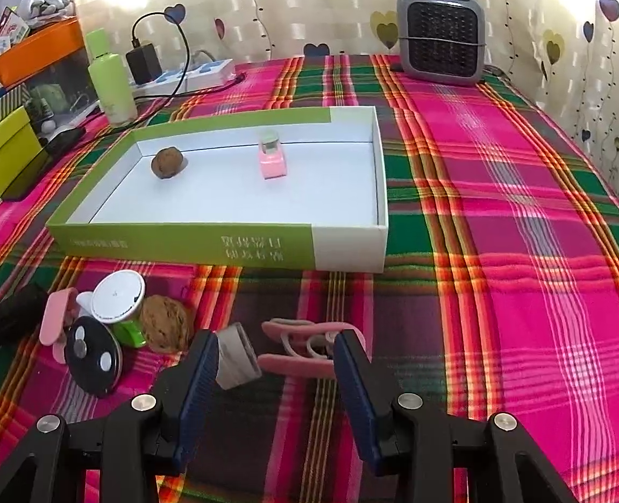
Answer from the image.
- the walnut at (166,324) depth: 14.3 cm.
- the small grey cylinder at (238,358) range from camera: 13.1 cm.
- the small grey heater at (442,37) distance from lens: 33.4 cm.
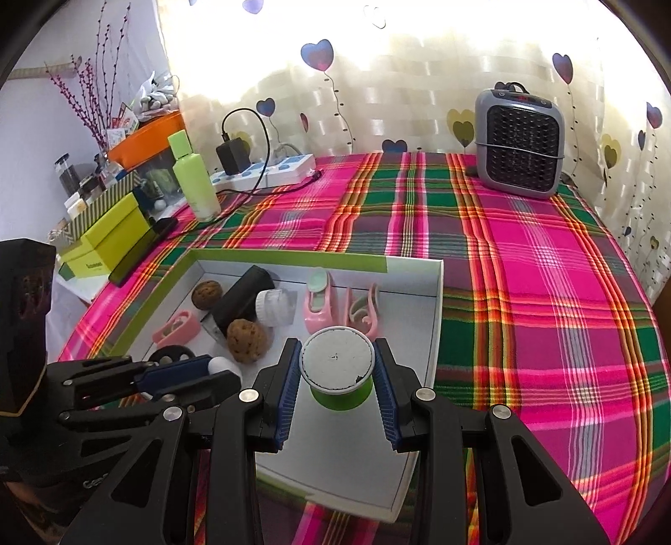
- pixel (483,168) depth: 25.9 cm.
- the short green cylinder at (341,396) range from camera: 10.5 cm.
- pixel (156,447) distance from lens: 5.0 cm.
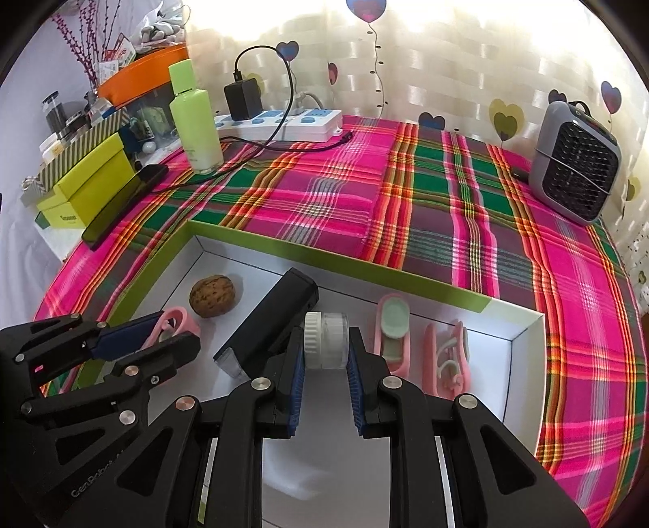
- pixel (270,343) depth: 11.7 cm.
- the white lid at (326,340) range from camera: 11.0 cm.
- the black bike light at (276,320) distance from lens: 12.0 cm.
